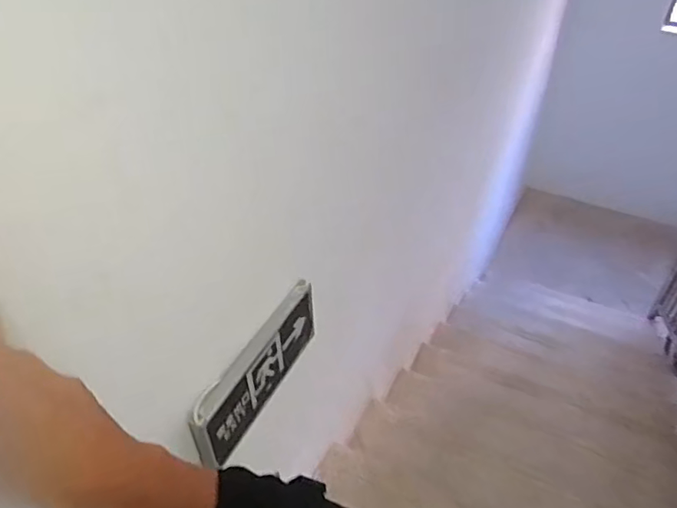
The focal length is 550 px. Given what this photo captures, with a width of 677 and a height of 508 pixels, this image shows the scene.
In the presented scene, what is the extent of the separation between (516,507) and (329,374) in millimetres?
638

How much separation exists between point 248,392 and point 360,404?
882 mm

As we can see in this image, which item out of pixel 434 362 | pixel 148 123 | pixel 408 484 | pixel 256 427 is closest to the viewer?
pixel 148 123

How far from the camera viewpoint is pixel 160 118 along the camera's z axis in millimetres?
990

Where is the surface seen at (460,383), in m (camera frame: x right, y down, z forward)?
(0.452, 0.481, 2.039)

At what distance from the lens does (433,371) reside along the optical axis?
2087 mm

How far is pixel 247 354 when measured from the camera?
0.848 m

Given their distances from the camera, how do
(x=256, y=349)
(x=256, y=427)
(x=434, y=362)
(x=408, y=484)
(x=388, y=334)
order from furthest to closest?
(x=434, y=362)
(x=388, y=334)
(x=408, y=484)
(x=256, y=427)
(x=256, y=349)

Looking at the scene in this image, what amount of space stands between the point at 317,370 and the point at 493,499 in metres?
0.619

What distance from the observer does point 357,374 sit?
1685 millimetres

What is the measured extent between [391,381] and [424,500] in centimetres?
37.7

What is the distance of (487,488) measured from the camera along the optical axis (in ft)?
5.167

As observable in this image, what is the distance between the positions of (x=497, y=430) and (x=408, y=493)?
0.483 meters

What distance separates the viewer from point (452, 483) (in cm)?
159.1

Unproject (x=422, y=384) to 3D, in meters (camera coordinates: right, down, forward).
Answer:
(0.283, 0.438, 1.848)

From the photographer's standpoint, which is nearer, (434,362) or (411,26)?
(411,26)

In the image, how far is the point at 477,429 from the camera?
1.923 meters

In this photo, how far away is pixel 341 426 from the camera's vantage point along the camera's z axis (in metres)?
1.597

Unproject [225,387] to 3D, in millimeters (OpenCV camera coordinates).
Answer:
(-167, 198, 811)

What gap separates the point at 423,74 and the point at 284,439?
1.312 meters

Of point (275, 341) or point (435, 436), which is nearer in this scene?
point (275, 341)

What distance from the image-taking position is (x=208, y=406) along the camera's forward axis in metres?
0.786

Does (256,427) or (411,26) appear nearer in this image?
(256,427)
